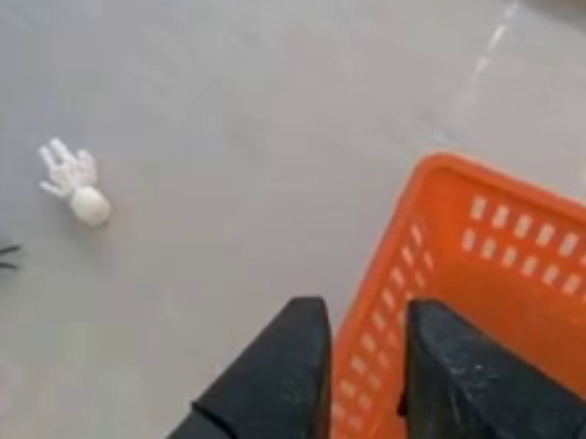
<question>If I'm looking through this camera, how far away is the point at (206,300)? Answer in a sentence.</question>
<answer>It's 29.9 cm away.</answer>
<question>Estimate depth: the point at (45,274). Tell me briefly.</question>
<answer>Maybe 30.9 cm.</answer>
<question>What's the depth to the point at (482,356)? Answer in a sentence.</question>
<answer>I'd say 8.8 cm.</answer>
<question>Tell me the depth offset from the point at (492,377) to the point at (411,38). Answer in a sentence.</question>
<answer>That's about 23.6 cm.</answer>
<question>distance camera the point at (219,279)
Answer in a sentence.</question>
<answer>The camera is 30.1 cm from the point at (219,279).</answer>
